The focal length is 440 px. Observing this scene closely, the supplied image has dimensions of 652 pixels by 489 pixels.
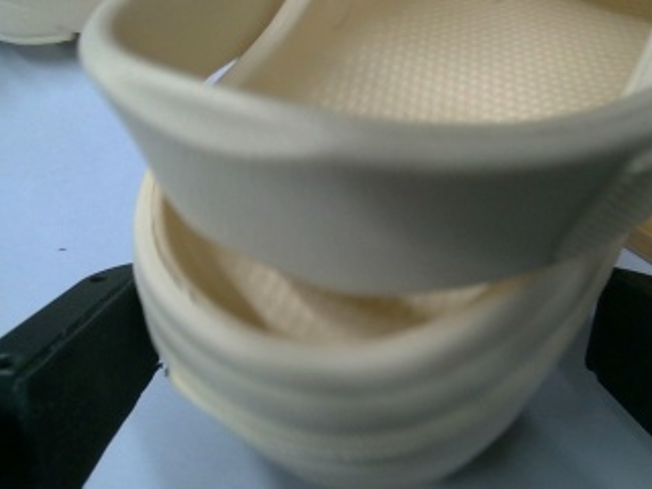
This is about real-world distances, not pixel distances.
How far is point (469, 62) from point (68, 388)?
0.401 ft

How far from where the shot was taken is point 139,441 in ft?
0.387

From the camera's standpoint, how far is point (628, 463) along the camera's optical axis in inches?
4.01

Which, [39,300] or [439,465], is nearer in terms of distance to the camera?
[439,465]

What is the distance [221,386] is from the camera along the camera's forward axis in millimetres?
77

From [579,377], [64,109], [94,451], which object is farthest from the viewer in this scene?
[64,109]

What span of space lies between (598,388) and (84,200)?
179mm

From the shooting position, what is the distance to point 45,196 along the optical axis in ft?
0.563

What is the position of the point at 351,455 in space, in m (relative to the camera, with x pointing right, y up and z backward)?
(0.005, -0.038, -0.079)

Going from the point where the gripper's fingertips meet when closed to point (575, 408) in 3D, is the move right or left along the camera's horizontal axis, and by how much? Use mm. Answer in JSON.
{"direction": "right", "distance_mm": 53}

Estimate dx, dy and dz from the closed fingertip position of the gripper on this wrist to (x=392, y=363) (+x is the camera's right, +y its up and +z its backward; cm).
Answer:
(0.1, -1.3, 4.2)

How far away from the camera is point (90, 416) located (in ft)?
0.223

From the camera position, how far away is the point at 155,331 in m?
0.082

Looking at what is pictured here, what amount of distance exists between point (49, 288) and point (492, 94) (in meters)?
0.151

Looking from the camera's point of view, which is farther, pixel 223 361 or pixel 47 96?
pixel 47 96

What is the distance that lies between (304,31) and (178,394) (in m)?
0.104

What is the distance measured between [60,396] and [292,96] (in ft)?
0.295

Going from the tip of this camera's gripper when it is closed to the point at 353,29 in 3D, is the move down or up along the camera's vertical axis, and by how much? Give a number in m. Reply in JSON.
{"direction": "up", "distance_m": 0.069}

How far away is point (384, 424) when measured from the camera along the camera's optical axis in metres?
0.076

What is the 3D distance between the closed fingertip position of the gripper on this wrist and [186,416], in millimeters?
62

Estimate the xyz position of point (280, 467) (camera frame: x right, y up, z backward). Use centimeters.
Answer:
(-1.1, -5.6, -11.1)

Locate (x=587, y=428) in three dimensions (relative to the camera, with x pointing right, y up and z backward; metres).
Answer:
(0.064, -0.045, -0.107)

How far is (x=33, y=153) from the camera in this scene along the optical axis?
7.33 inches

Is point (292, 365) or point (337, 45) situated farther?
point (337, 45)

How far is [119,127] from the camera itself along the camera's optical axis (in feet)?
0.616

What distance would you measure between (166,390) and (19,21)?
195 millimetres

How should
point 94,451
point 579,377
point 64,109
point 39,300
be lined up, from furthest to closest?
point 64,109, point 39,300, point 579,377, point 94,451
